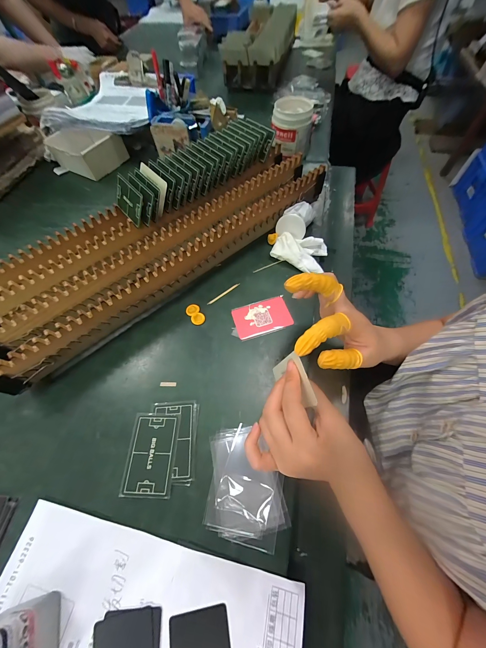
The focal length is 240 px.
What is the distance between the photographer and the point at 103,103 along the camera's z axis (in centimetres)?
60.9

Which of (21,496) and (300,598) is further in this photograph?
(21,496)

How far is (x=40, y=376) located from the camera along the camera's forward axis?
0.309m

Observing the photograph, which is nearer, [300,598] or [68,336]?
[300,598]

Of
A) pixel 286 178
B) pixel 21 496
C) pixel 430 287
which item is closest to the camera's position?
pixel 21 496

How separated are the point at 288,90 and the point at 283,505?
1.063m

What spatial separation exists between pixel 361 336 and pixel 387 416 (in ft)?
0.451

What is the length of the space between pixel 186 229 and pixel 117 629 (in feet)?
1.522

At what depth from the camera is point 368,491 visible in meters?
0.225

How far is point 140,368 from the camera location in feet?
1.103

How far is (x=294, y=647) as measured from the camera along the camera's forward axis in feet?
0.677

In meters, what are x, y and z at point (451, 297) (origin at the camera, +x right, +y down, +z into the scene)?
(1.111, -0.142, 1.251)

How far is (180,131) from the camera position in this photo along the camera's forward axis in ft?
1.649

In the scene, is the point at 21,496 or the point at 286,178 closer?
the point at 21,496

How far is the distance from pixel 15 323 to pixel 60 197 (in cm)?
37.1

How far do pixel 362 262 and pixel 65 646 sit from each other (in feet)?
5.305

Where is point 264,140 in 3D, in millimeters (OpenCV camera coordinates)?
(39, -330, 423)

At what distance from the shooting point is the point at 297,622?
214 mm

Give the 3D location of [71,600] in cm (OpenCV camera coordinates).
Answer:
(-16.7, 26.9, 22.9)

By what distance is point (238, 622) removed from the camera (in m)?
0.216

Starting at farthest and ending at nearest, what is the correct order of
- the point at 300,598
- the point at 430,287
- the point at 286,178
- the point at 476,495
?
the point at 430,287, the point at 286,178, the point at 300,598, the point at 476,495

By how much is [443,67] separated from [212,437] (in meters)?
2.895

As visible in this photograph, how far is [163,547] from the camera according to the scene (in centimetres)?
24.1
